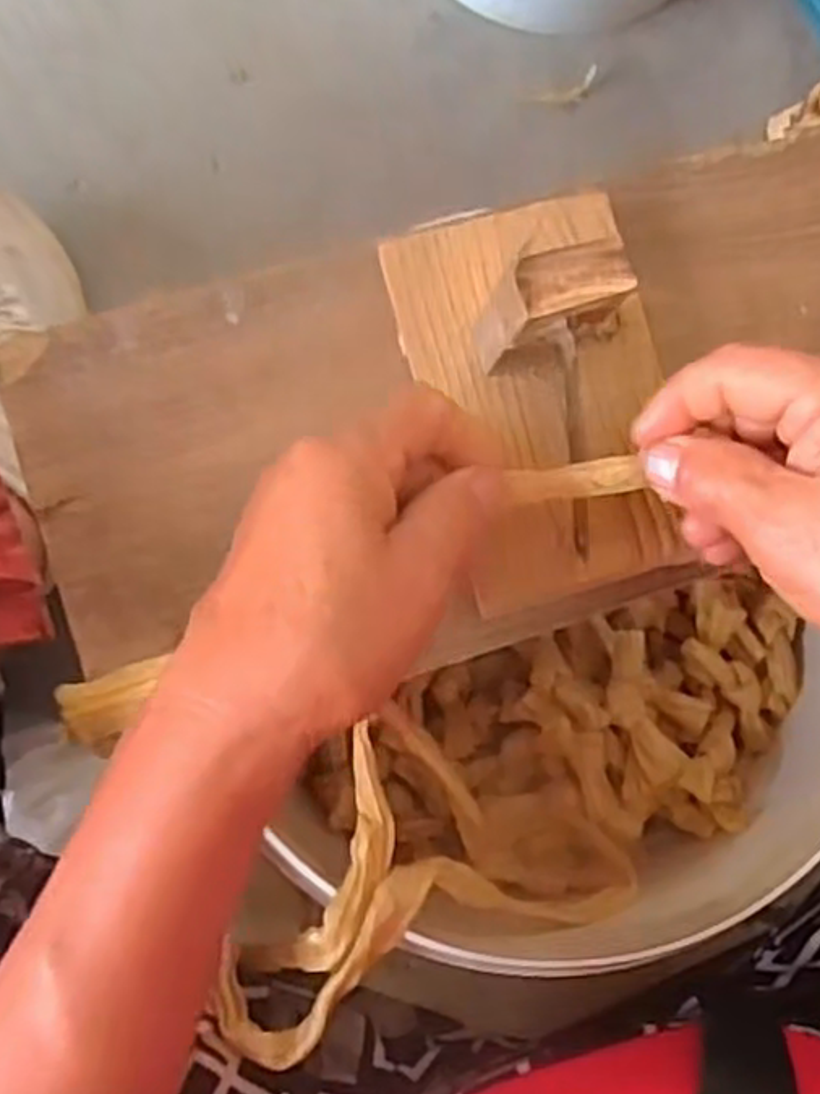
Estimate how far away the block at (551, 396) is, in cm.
35.2
